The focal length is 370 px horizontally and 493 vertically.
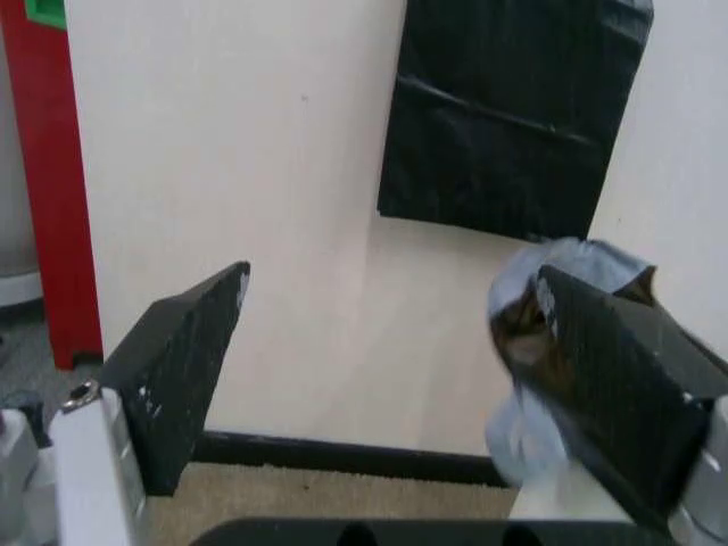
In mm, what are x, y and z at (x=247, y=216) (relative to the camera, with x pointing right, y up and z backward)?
(-161, 62, -522)

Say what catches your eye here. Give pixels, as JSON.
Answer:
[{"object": "garbage bag", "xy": [529, 325]}]

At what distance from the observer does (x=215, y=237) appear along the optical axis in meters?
0.53

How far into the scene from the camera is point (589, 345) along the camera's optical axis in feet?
0.34

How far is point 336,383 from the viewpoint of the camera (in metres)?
0.64

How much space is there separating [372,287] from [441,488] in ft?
1.19

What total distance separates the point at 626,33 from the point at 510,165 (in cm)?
18.0

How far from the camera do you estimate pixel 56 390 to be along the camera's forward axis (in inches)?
27.37

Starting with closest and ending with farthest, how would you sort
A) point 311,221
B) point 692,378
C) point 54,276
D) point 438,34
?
1. point 692,378
2. point 438,34
3. point 311,221
4. point 54,276

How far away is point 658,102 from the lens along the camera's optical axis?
50.8cm

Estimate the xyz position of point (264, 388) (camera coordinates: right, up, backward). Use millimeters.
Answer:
(-166, -146, -631)

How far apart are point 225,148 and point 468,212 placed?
33.3 cm

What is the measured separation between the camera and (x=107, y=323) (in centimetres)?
56.3

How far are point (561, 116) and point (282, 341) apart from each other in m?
0.47

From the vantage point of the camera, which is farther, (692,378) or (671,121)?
(671,121)

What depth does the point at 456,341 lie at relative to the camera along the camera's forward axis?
0.63 meters

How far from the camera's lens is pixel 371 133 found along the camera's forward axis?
0.50 meters

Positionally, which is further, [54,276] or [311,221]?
[54,276]
